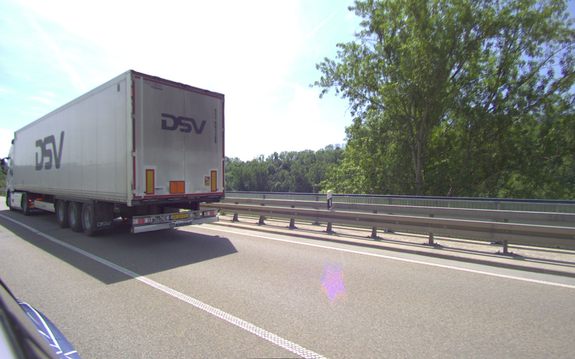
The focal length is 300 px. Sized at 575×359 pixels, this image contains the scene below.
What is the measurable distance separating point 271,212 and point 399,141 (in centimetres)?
1425

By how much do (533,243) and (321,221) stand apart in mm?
5213

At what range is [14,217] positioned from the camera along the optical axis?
13314mm

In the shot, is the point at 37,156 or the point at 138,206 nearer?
the point at 138,206

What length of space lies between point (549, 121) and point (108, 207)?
73.9ft

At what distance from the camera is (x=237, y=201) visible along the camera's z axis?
279 inches

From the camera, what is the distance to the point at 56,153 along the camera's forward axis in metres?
10.1

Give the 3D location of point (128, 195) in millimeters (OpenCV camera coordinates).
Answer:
(-3434, 364, 6647)

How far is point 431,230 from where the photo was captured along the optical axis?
6.56 meters

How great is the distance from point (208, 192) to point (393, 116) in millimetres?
18617

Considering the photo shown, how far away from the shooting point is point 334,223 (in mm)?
9274

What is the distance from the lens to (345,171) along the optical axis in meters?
23.3

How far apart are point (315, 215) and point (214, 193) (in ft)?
10.0

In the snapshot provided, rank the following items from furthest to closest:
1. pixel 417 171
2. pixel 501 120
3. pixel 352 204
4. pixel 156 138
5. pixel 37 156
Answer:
pixel 417 171 → pixel 501 120 → pixel 37 156 → pixel 352 204 → pixel 156 138

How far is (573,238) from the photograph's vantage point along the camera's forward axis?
193 inches

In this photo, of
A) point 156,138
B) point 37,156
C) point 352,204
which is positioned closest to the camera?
point 156,138

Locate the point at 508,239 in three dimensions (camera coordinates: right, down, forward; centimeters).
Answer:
(490, 130, 651)

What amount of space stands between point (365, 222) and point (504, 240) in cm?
293

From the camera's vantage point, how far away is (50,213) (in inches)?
500

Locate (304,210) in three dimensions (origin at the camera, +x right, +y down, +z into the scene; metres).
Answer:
(0.60, 0.88, 8.54)

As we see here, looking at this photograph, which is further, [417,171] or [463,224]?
[417,171]

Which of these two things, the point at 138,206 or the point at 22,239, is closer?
the point at 138,206

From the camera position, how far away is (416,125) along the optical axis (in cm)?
2383
